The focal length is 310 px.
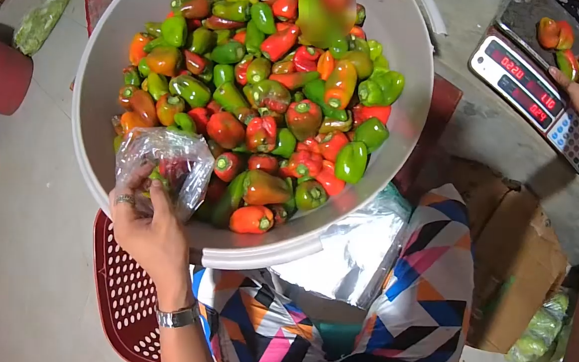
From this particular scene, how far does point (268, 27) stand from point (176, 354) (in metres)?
0.515

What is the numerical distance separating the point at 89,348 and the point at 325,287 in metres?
1.170

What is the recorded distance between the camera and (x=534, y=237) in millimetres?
657

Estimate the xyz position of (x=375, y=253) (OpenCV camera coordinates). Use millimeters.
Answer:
(149, 124, 507)

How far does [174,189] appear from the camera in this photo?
14.41 inches

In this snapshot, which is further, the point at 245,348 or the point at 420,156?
the point at 420,156

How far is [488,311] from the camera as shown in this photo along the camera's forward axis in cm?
67.8

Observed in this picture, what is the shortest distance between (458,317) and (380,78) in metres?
0.402

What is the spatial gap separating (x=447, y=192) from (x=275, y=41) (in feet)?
1.306

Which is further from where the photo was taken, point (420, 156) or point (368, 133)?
point (420, 156)

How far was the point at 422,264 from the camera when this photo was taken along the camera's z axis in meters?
0.440

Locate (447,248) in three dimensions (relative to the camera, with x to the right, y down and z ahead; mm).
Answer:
(247, 102, 429)

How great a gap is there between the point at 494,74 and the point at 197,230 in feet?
1.955

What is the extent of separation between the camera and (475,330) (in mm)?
679

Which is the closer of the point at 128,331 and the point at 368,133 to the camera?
the point at 368,133

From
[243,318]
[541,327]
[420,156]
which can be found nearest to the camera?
[243,318]

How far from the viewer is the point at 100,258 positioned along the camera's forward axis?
2.076 feet

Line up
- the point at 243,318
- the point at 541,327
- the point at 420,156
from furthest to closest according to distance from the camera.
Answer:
the point at 541,327 > the point at 420,156 > the point at 243,318

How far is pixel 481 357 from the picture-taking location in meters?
0.767

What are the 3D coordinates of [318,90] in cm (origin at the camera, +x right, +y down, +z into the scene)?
(4.5, -14.3, 47.3)

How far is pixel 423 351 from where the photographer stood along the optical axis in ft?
1.290

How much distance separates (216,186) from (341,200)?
0.639ft

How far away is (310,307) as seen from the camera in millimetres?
693
